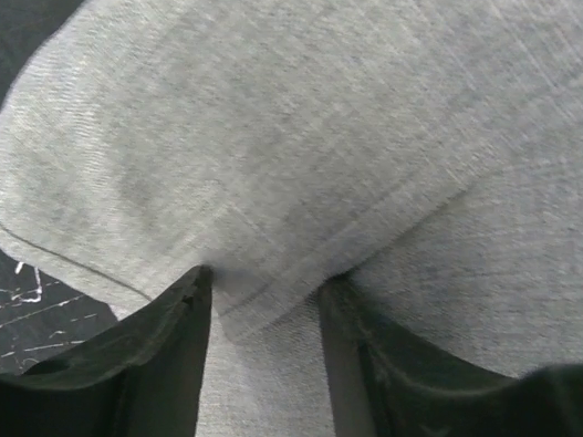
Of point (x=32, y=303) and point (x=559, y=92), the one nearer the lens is point (x=559, y=92).
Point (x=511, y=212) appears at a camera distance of twelve centimetres.
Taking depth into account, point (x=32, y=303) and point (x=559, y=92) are twenty-one centimetres apart.
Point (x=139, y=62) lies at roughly eleven centimetres from the camera.
